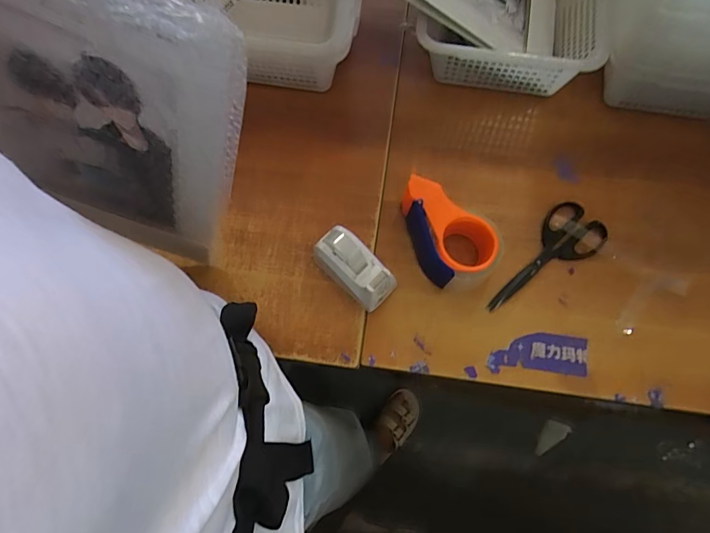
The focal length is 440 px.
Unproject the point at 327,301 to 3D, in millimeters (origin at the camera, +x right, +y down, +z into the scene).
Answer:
(-37, 48, 593)

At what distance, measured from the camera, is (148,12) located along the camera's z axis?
0.295 metres

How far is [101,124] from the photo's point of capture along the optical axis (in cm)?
40.6

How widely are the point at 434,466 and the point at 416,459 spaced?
0.166ft

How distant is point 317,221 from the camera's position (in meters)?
0.624

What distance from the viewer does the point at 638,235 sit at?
60.1cm

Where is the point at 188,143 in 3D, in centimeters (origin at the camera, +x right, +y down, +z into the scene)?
(-15.3, -11.3, 40.3)

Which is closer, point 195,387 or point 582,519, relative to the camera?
point 195,387

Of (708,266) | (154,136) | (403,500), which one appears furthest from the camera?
(403,500)

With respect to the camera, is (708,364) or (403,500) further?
(403,500)

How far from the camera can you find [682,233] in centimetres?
60.2

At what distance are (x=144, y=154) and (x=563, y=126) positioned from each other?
58.1 cm

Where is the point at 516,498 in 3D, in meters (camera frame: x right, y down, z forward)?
(0.417, 0.599, 1.133)

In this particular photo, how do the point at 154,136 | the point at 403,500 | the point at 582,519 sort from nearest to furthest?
the point at 154,136, the point at 582,519, the point at 403,500

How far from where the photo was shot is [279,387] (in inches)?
16.37

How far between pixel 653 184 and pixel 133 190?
0.688 meters

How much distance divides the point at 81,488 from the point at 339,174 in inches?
21.75

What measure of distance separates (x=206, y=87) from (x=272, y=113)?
41.9cm

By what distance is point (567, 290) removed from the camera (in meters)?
0.586

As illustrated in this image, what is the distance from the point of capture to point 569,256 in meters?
0.603

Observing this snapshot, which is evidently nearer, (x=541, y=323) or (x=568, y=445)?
(x=541, y=323)

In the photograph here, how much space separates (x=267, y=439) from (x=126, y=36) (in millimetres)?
329

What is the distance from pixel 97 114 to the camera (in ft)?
1.298
